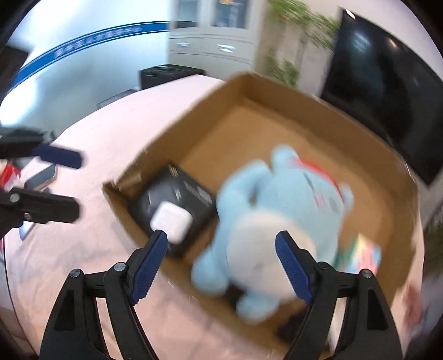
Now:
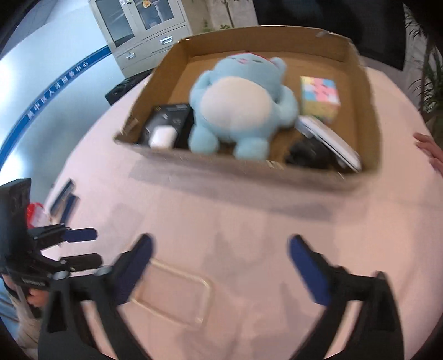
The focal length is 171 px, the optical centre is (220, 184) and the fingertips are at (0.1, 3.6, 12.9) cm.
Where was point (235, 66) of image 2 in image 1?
[306, 205]
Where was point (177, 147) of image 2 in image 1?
[178, 255]
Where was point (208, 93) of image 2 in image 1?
[247, 225]
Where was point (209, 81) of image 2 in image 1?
[256, 192]
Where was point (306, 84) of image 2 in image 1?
[358, 252]
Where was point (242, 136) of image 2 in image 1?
[257, 291]
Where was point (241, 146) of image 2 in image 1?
[249, 299]
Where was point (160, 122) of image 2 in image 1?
[170, 196]
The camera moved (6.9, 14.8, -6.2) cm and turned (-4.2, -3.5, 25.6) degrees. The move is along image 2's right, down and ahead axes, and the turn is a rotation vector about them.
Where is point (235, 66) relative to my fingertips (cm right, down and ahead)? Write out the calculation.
Match in image 1: (306, 205)
Lens distortion: too large to triangulate
Depth: about 22.0 cm
Right of the camera: about 2.4 cm
Down from the camera: about -18.4 cm
From the fingertips = (right, down, depth) - fingertips = (2.4, -18.4, 22.0) - (0.1, 3.6, 12.9) = (2.3, -22.0, 9.1) cm
Between the fingers? no
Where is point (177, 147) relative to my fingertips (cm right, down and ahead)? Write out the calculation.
Match in image 1: (178, 255)
Lens distortion: small
Corrected for the turn = (178, 255) rotated by (4.2, 3.5, -25.6) degrees = (220, 249)
Disparity in y = 249 - 147 = 102 px
Pixels from centre = 249 - 184 = 65 px
Depth = (focal length * move down - pixels from centre * move ahead) / disparity = (171 * 14.8 - 65 * (-6.2)) / 102 = (2530.8 - (-403)) / 102 = 2933.8 / 102 = 28.8 cm
Right of the camera: about -7.5 cm
Down from the camera: about -6.4 cm
From the fingertips = (right, down, depth) - fingertips = (-7.5, -6.4, 28.8) - (0.1, 3.6, 12.9) = (-7.6, -10.0, 15.9) cm
Between the fingers? no
